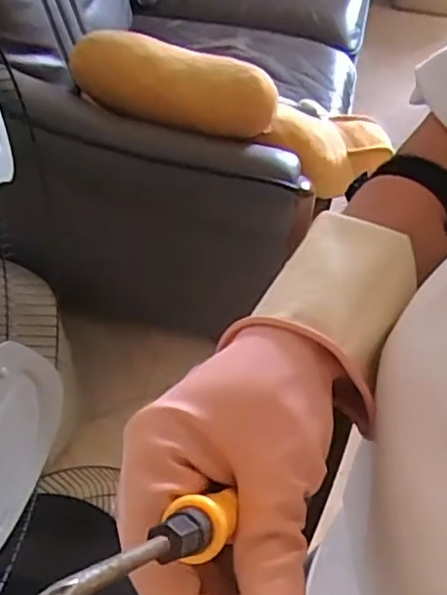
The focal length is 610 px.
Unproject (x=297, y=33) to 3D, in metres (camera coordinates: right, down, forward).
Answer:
(0.181, -0.627, 1.565)

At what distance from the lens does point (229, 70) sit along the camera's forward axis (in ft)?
3.147

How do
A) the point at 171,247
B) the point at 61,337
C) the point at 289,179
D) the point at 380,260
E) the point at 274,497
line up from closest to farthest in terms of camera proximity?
1. the point at 274,497
2. the point at 380,260
3. the point at 289,179
4. the point at 171,247
5. the point at 61,337

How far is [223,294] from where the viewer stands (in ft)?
4.128

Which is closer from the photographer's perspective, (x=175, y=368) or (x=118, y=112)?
(x=118, y=112)

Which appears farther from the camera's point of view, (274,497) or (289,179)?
(289,179)

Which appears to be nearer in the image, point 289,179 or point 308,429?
point 308,429

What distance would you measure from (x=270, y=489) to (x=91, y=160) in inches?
31.09

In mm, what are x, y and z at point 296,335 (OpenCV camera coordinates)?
(27, 15, 228)

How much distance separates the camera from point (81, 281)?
4.087 ft

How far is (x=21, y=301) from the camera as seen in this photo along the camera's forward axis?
4.008 ft

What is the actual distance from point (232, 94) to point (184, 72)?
2.97 inches

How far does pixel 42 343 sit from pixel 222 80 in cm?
60.5

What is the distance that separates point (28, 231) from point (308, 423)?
3.241 feet

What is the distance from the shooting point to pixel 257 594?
0.177 metres

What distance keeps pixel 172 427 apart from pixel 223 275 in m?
1.002

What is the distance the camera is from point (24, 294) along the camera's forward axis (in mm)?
1227

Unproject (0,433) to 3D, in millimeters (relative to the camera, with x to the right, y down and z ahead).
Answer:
(-193, 119, 527)

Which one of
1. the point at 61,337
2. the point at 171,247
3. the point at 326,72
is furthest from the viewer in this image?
the point at 326,72

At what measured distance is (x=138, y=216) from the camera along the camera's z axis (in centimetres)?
104.0

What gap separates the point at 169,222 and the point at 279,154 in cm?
21.5

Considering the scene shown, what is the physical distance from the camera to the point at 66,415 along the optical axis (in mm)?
1319

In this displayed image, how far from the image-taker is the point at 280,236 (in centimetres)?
107.7
